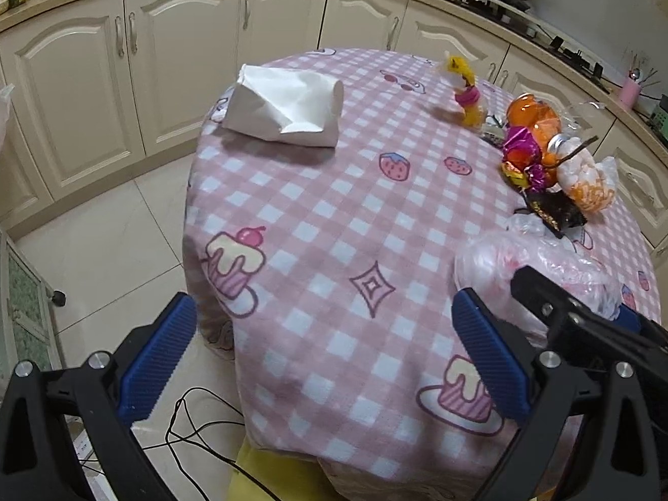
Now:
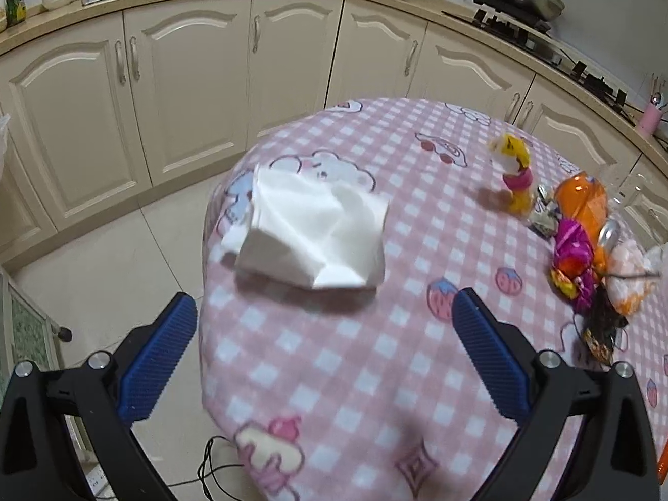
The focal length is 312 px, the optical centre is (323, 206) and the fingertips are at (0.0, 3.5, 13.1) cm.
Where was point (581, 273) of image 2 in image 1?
[530, 164]
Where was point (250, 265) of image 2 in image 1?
[233, 126]
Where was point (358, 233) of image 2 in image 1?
[316, 97]
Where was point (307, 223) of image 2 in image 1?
[279, 95]
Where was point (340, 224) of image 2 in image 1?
[304, 95]
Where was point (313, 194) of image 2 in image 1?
[284, 78]
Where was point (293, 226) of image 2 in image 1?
[268, 96]
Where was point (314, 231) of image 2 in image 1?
[283, 100]
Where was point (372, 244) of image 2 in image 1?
[326, 101]
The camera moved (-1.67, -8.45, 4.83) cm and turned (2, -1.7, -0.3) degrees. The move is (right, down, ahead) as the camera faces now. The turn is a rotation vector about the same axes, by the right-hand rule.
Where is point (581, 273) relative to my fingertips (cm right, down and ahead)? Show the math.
Same point in image 1: (530, 164)
Lens distortion: too large to triangulate
Estimated depth ≈ 18.6 cm
Right of the camera ≈ 21.3 cm
Down from the camera ≈ 5.6 cm
Offset = (right, down, depth) - fingertips = (21.3, 5.6, 18.6) - (0.0, 3.5, 13.1) = (21.3, 2.1, 5.5) cm
Would the fingertips close on that exact spot? no
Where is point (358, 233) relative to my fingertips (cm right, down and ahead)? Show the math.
Same point in image 1: (316, 97)
Lens distortion: small
With the camera's turn undone = (316, 97) rotated by (-2, 1.7, 0.3) degrees = (326, 109)
Shift in y = 109 - 233 = -124 px
Pixels from centre = 109 - 206 = -97 px
Depth = (focal length * move down - pixels from centre * move ahead) / shift = (312 * (-8.45) - (-97) * 4.83) / (-124) = (-2636.4 - (-468.51)) / (-124) = -2167.89 / (-124) = 17.5 cm
Right of the camera = (x - centre x) * depth / focal length = (358 - 323) * 17.5 / 312 = 2.0 cm
Down from the camera = (y - centre y) * depth / focal length = (233 - 206) * 17.5 / 312 = 1.5 cm
Offset = (right, down, depth) - fingertips = (2.0, 1.5, 17.5) - (0.0, 3.5, 13.1) = (2.0, -2.0, 4.4) cm
Would the fingertips close on that exact spot? no
